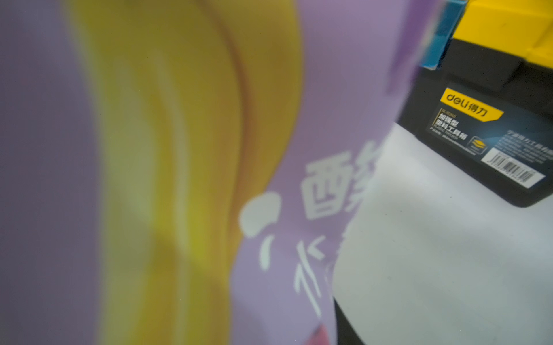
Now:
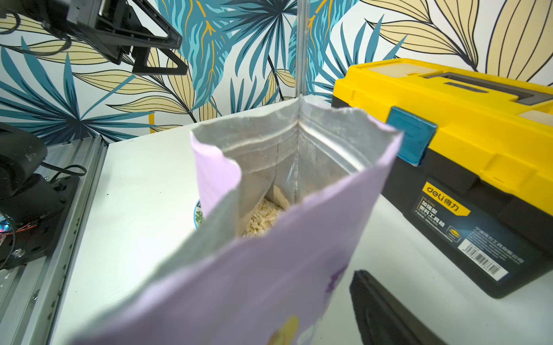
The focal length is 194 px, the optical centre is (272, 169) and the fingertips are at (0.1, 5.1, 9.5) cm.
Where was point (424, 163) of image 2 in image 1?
[445, 62]
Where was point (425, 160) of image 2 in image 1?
[447, 58]
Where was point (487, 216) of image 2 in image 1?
[526, 113]
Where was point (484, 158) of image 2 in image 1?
[535, 29]
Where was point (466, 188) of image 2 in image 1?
[502, 81]
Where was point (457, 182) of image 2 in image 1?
[489, 77]
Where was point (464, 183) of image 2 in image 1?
[499, 76]
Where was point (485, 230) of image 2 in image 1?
[520, 132]
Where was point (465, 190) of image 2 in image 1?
[501, 84]
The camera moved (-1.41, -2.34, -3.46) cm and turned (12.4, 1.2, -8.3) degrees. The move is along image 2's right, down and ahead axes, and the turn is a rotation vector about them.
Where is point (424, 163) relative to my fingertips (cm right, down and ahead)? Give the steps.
In image 1: (445, 62)
Lens distortion: small, but non-square pixels can throw off triangulation
Depth: about 25.0 cm
Right of the camera = (x - centre x) * depth / focal length = (424 - 272) * 25.0 / 194 = 19.6 cm
Down from the camera = (y - centre y) * depth / focal length = (163 - 169) * 25.0 / 194 = -0.8 cm
Offset = (right, down, depth) - fingertips = (19.6, -0.8, 25.0) - (0.1, 5.1, 9.5) = (19.5, -5.9, 15.5) cm
Between the fingers? no
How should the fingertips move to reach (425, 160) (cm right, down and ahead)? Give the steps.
In image 1: (447, 58)
Lens distortion: small, but non-square pixels can throw off triangulation
Depth: about 24.9 cm
Right of the camera = (x - centre x) * depth / focal length = (425 - 272) * 24.9 / 194 = 19.6 cm
Down from the camera = (y - centre y) * depth / focal length = (160 - 169) * 24.9 / 194 = -1.2 cm
Offset = (right, down, depth) - fingertips = (19.6, -1.2, 24.9) - (0.1, 5.1, 9.5) = (19.5, -6.3, 15.4) cm
Between the fingers? no
